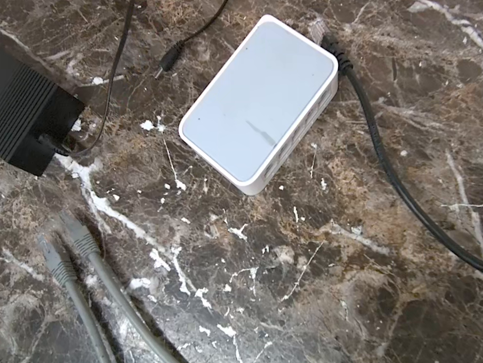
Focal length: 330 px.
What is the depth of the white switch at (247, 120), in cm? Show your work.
True size ≈ 10.4 cm
Endpoints: (212, 167), (310, 39)
Apparent size = √((310 − 212)² + (167 − 39)²) = 161 px
Distance = focal length × true size ÷ apparent size = 330 × 10.4 ÷ 161 = 21.3 cm
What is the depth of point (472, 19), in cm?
23.3
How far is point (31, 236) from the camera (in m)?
0.261
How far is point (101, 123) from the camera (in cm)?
26.9
